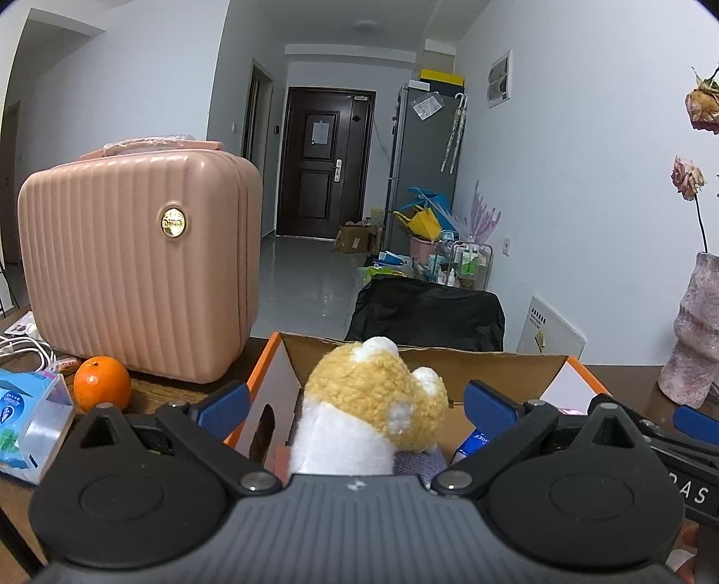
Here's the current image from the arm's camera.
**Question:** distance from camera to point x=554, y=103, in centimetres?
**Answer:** 109.3 centimetres

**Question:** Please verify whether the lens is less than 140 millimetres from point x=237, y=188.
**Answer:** no

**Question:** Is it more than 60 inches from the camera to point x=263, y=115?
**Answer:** yes

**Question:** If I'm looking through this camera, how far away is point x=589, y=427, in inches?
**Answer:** 2.8 inches

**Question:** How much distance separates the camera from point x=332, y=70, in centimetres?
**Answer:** 371.0 centimetres

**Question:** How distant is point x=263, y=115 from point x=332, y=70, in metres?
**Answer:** 1.262 metres

